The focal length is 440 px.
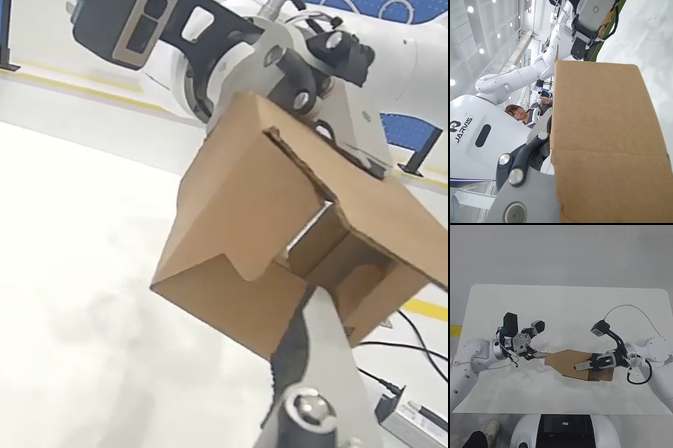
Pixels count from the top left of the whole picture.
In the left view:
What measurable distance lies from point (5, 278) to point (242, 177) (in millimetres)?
302

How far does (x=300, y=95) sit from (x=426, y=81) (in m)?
0.273

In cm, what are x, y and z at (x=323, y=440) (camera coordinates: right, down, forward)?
(1.8, 3.9, 8.2)

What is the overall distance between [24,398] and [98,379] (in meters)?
0.062

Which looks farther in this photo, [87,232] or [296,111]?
[87,232]

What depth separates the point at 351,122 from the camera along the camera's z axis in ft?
0.666

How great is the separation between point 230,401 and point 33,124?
2201 mm

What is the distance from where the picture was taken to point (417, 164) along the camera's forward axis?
3587 millimetres

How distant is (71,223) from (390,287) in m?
0.401

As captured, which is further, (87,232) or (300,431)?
(87,232)

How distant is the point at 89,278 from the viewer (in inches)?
16.72

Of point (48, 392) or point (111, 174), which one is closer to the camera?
point (48, 392)

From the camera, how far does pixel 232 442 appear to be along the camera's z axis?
0.335 metres

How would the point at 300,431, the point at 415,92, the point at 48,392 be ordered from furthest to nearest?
the point at 415,92 → the point at 48,392 → the point at 300,431

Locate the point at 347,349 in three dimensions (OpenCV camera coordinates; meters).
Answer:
(0.028, 0.029, 0.111)

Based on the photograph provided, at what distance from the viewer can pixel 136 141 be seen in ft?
8.097

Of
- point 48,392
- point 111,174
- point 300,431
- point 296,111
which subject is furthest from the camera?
point 111,174

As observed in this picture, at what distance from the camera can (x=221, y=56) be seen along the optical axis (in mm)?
302

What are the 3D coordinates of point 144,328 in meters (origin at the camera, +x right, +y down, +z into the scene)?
(-0.070, 0.097, 0.397)

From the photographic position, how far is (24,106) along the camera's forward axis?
2383 mm

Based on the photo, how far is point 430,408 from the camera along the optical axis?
1462mm

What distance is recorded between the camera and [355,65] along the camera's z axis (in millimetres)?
230

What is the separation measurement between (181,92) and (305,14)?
0.286ft
